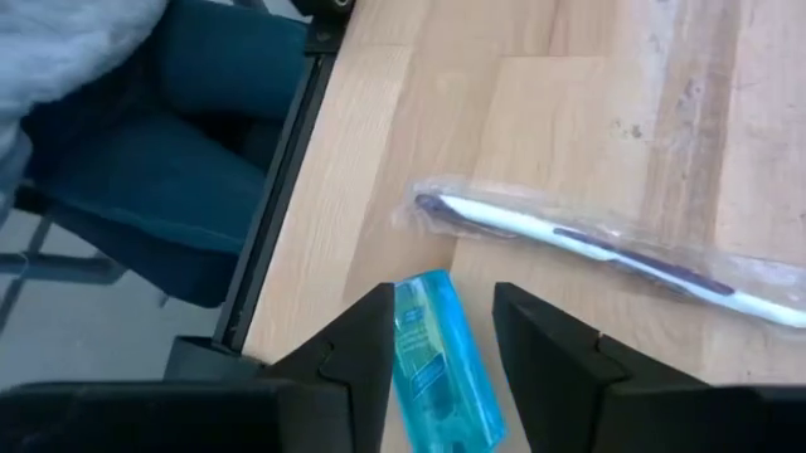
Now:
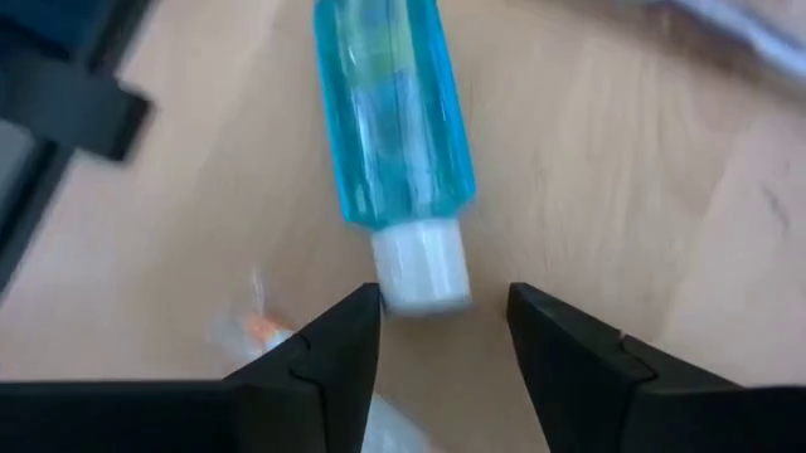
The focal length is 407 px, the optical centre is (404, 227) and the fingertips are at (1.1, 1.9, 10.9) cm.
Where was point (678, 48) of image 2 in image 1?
[636, 289]
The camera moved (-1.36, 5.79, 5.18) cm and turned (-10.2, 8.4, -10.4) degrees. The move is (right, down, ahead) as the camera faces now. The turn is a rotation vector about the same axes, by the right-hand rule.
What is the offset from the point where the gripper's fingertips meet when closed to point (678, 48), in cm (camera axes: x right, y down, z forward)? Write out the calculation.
In image 1: (636, 289)
Lens distortion: small
Corrected for the turn = (636, 289) rotated by (10.2, -8.4, 10.4) degrees = (552, 247)
Disparity in y = 247 - 48 = 199 px
Pixels from centre = 247 - 227 = 20 px
Depth = (focal length * move down - pixels from centre * move ahead) / disparity = (407 * 5.79 - 20 * 5.18) / 199 = (2356.53 - 103.6) / 199 = 2252.93 / 199 = 11.3 cm
Right of the camera ~ 7.7 cm
Down from the camera ~ -5.1 cm
Offset = (right, down, depth) - fingertips = (7.7, -5.1, 11.3) - (1.1, 1.9, 10.9) = (6.6, -7.0, 0.4) cm
Between the fingers? no
